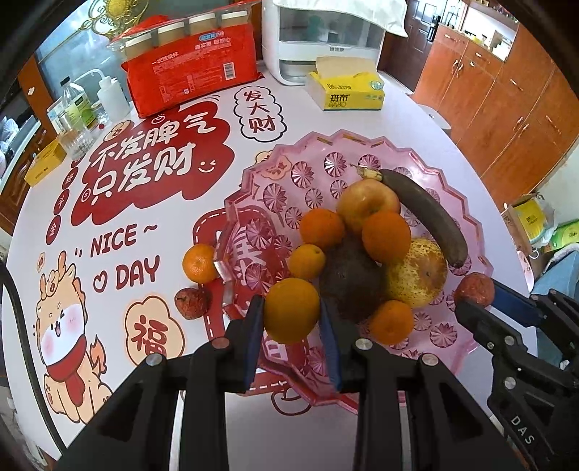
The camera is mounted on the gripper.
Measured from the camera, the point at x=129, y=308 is 20 centimetres away.
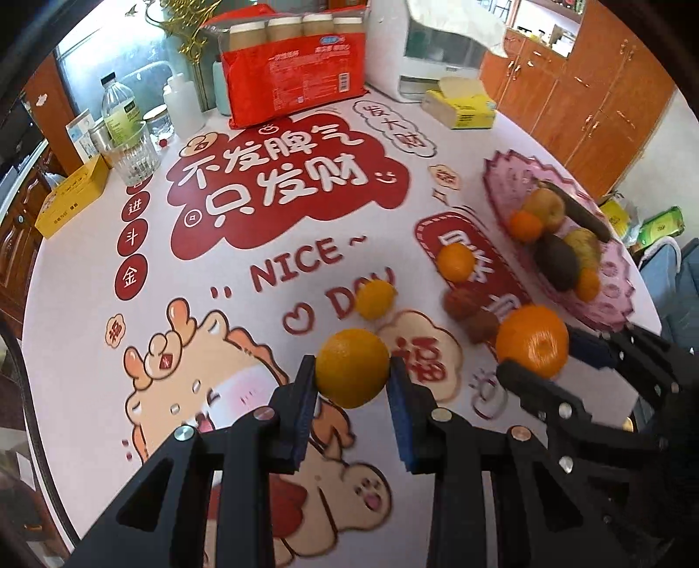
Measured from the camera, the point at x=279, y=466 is 6 centimetres away.
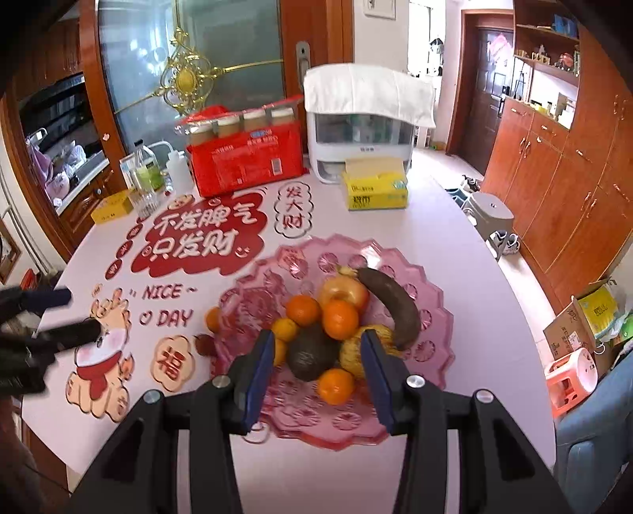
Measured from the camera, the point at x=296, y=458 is 22 centimetres away.
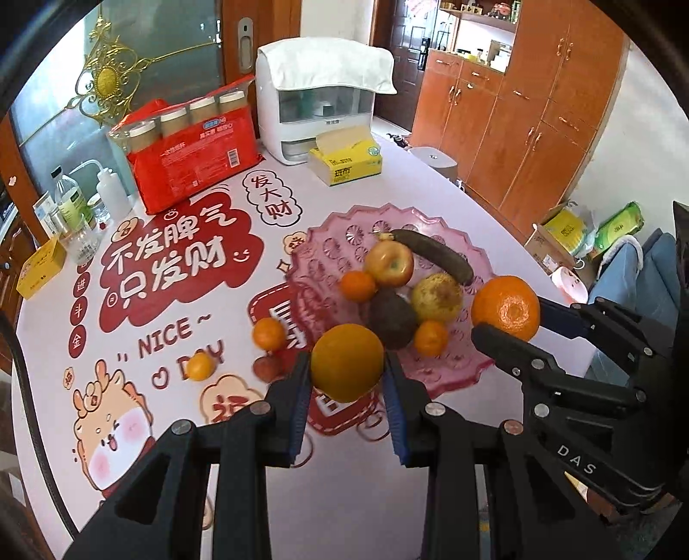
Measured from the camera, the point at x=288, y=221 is 44 centimetres away.
